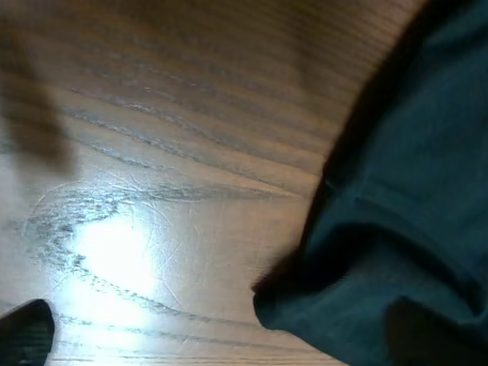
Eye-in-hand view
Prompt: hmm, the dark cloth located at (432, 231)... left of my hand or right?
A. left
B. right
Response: B. right

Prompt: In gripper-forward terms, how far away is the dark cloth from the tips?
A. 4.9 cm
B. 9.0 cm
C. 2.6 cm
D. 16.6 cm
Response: B. 9.0 cm

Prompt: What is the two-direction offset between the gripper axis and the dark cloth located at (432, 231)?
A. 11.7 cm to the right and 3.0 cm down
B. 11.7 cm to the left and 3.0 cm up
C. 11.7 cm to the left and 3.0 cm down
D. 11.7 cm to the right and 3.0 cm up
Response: A. 11.7 cm to the right and 3.0 cm down

